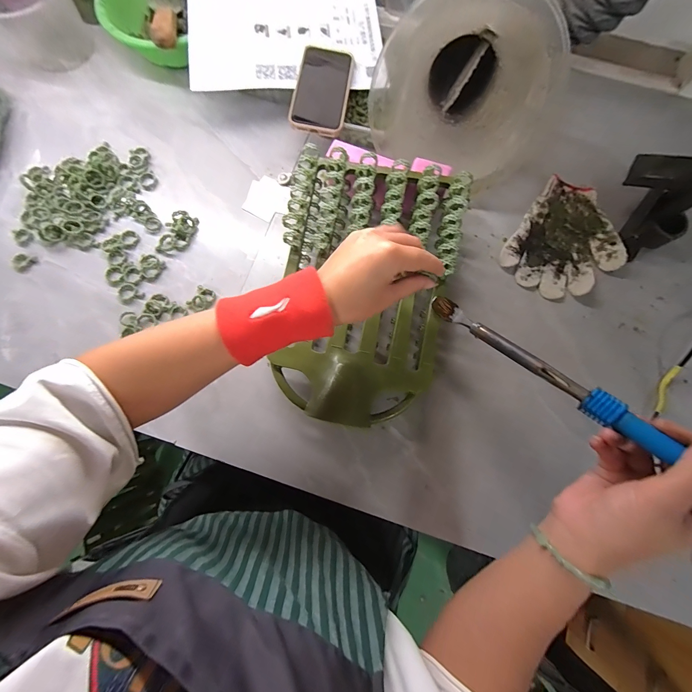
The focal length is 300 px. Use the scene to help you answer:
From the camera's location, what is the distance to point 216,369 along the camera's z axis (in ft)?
0.896

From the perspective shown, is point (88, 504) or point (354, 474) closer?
point (88, 504)

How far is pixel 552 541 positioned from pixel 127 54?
3.020ft

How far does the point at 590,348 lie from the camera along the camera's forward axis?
0.426 m

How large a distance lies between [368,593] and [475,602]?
0.104 m

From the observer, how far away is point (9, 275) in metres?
0.438

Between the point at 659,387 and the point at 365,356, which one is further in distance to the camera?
the point at 659,387

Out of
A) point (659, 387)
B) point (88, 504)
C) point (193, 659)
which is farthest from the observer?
point (659, 387)

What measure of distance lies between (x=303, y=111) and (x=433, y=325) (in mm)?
365

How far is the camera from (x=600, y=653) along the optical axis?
0.662m

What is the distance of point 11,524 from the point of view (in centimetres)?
17.1

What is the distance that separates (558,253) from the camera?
1.483 feet

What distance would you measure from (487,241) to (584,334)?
0.629 feet

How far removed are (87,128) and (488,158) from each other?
634mm

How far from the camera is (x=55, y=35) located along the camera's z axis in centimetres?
48.9

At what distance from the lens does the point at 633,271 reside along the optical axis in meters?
0.463

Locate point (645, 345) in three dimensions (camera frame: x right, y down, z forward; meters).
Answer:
(0.426, -0.001, 0.430)

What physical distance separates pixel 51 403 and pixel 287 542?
10.53 inches

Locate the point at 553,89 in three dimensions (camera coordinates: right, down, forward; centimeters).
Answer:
(23.2, -28.7, 33.9)

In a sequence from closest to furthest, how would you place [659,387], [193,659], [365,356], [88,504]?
[193,659] → [88,504] → [365,356] → [659,387]

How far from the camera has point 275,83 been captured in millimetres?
459

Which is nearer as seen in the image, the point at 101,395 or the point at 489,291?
the point at 101,395

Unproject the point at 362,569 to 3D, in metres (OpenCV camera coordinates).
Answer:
(0.017, 0.243, 0.329)
